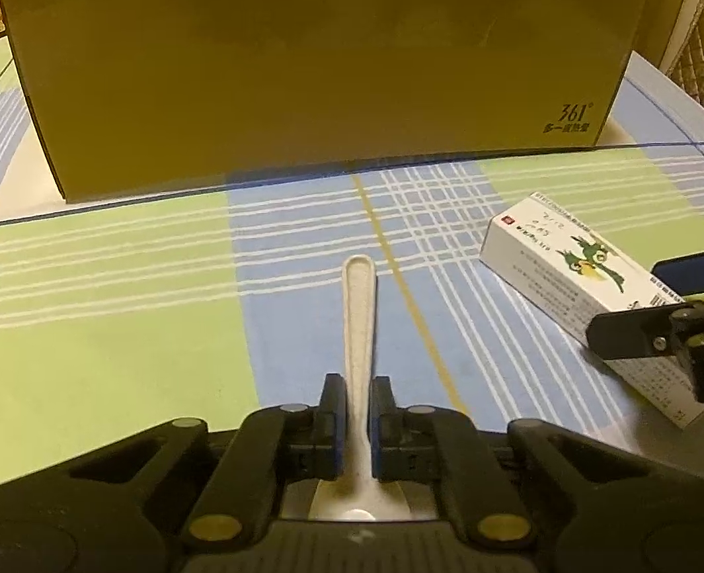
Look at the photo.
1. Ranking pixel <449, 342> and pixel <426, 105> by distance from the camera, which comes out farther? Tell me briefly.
Pixel <426, 105> sits farther back.
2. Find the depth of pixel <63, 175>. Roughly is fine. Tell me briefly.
Depth: 0.22 m.
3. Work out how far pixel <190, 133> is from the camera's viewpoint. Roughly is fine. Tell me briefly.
It's 0.22 m away.
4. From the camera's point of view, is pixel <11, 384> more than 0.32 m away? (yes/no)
no
